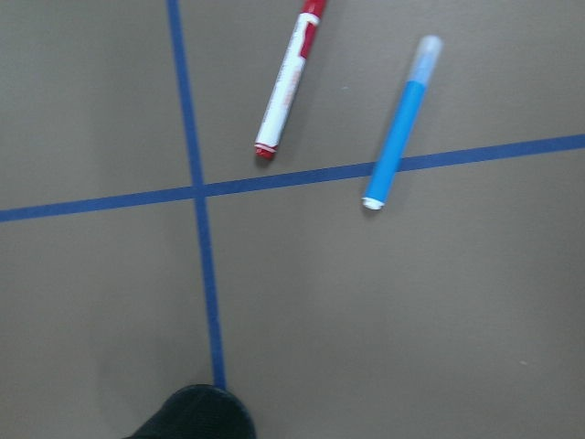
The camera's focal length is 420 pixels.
* **camera depth of the spot at pixel (x=43, y=109) (m):** 0.359
* **the spot at pixel (x=420, y=385) depth (m):** 0.313
* **the spot at pixel (x=374, y=292) ↔ the spot at pixel (x=382, y=199) distance (m):** 0.070
* **depth reading for the spot at pixel (x=374, y=292) (m):** 0.319
* **point-to-point distance the spot at pixel (x=302, y=236)–the spot at pixel (x=43, y=109) (m):** 0.246
* **camera depth of the spot at pixel (x=519, y=244) (m):** 0.306
* **camera depth of the spot at pixel (x=302, y=236) (m):** 0.327
